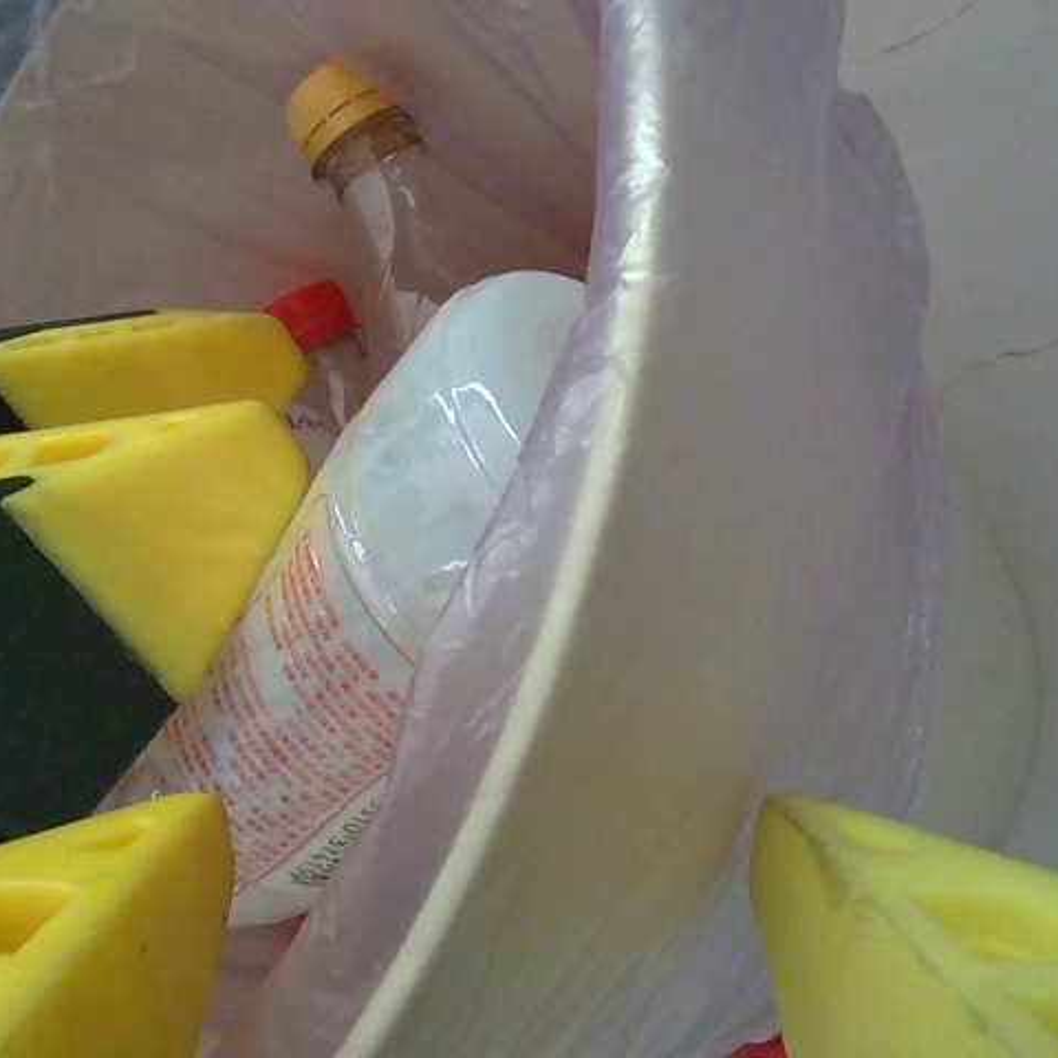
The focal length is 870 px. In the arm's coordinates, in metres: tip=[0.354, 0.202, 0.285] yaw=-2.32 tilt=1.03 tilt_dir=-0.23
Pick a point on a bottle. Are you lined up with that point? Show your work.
Bottle: at (287, 732)
Going straight down, the gripper lands at: (1002, 863)
Gap right in the picture ~ -0.026 m
Gap up in the picture ~ 0.013 m
Picture right, in the arm's axes = (cos(yaw), sin(yaw)) = (cos(-2.32), sin(-2.32)) = (-0.681, -0.732)
Picture up, in the arm's axes = (-sin(yaw), cos(yaw)) = (0.732, -0.681)
Move = gap right * picture right + gap up * picture up = -0.026 * (-0.681, -0.732) + 0.013 * (0.732, -0.681) = (0.027, 0.010) m
New position = tip + move = (0.354, 0.202) + (0.027, 0.010) = (0.381, 0.212) m
Length of the move = sqrt(0.027**2 + 0.010**2) = 0.029 m
Lined up (within 0.02 m)? 0.029 >= 0.02, so no
